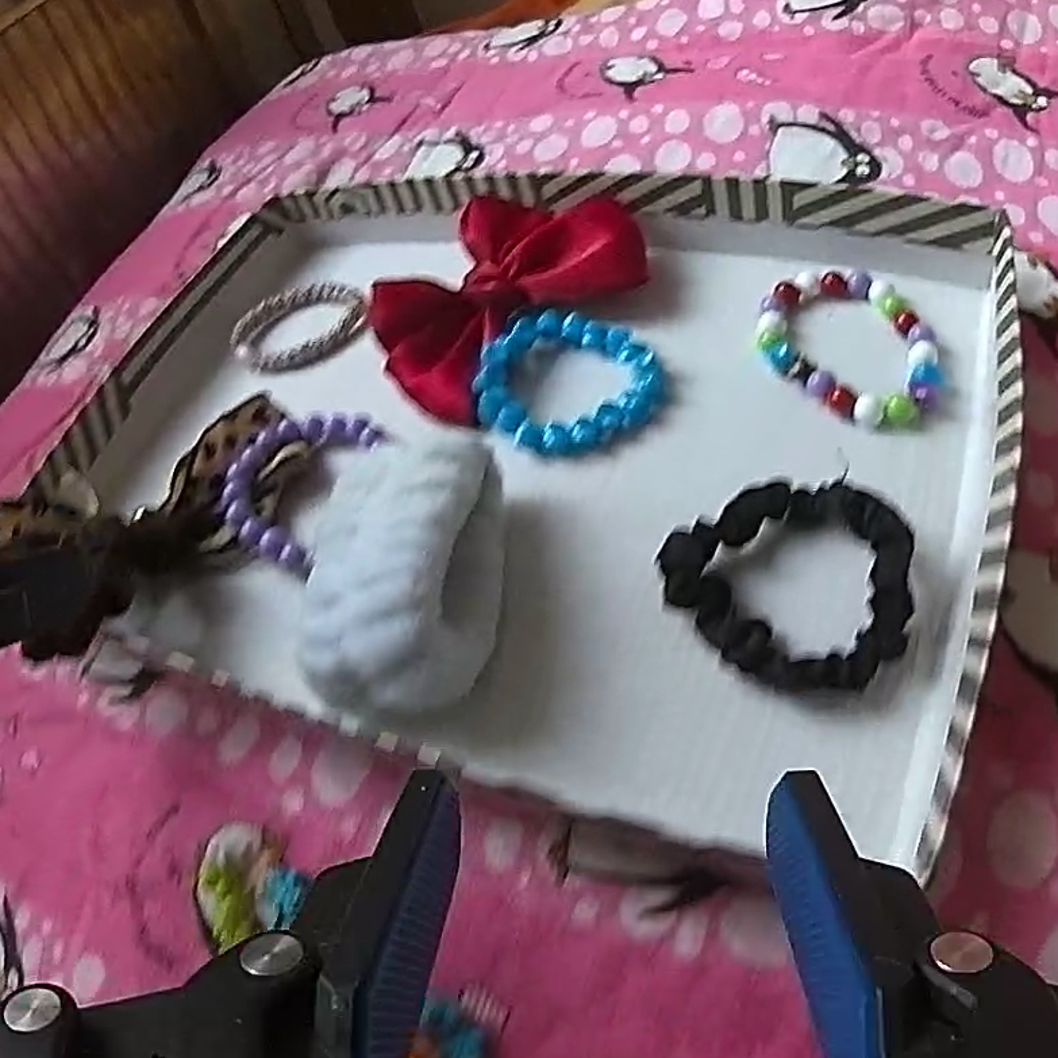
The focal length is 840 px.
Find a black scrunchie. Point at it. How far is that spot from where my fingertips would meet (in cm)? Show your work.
Where the fingertips would meet: at (605, 813), depth ≈ 12.9 cm
Black scrunchie: at (693, 584), depth ≈ 21.3 cm
Forward = object depth - fingertip depth = 21.3 - 12.9 = 8.4 cm
Right of the fingertips ≈ 2.3 cm
Down from the fingertips ≈ -3.6 cm
Total distance = sqrt(forward^2 + right^2 + down^2) = sqrt(8.4^2 + 2.3^2 + (-3.6)^2) = 9.4 cm
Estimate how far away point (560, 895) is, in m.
0.19
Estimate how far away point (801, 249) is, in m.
0.29
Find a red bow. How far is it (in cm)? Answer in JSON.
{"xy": [527, 256], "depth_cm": 29.5}
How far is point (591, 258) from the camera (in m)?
0.29
